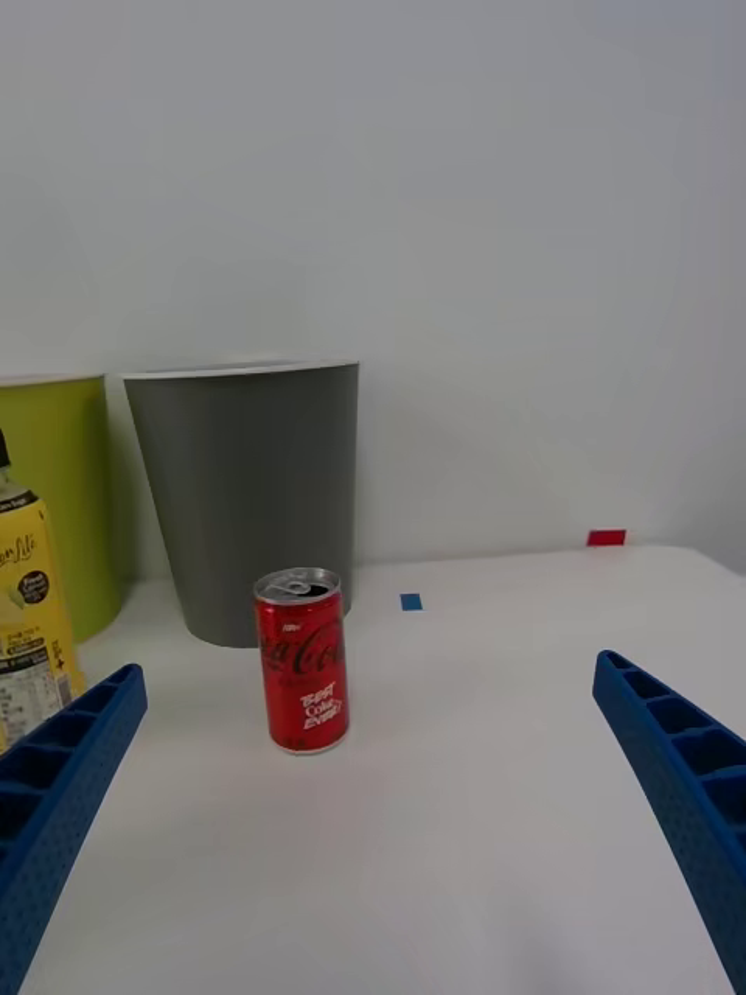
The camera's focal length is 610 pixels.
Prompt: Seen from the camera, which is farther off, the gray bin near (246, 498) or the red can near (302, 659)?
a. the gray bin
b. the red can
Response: a

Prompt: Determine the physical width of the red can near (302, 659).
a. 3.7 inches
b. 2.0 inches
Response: b

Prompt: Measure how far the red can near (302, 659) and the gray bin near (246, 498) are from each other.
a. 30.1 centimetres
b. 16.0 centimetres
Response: b

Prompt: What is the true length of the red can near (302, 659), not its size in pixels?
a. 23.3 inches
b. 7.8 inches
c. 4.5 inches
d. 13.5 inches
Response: c

